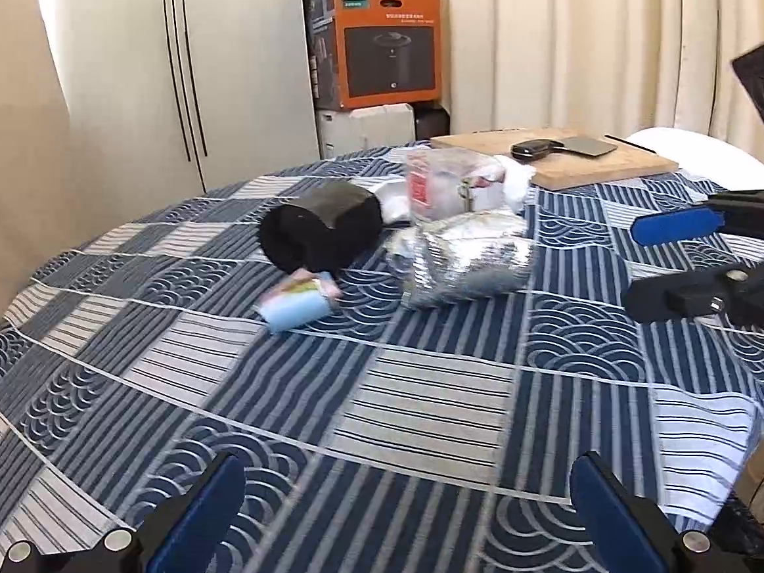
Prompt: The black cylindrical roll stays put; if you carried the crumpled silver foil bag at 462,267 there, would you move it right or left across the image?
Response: left

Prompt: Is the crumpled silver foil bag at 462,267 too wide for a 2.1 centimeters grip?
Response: yes

